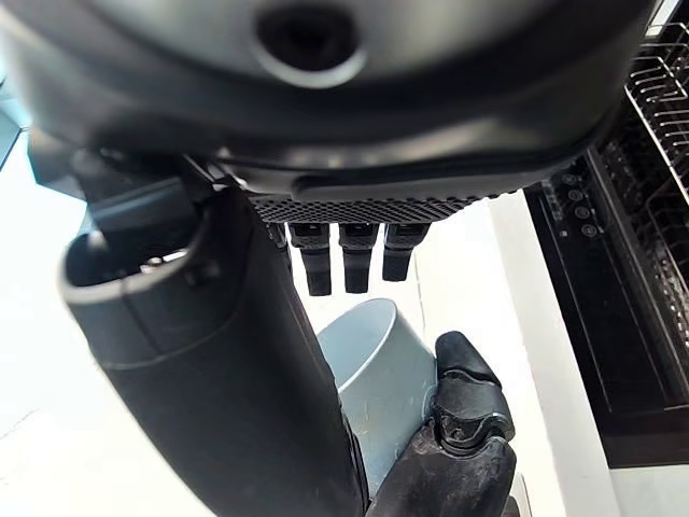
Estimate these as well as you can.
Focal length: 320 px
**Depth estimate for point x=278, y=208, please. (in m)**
0.080m.

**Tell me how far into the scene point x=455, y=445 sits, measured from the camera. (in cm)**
11.2cm.

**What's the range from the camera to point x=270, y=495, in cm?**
7.0cm.

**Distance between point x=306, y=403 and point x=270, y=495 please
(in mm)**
22mm.

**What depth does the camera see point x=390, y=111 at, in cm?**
4.6cm.

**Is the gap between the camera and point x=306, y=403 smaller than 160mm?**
Yes.

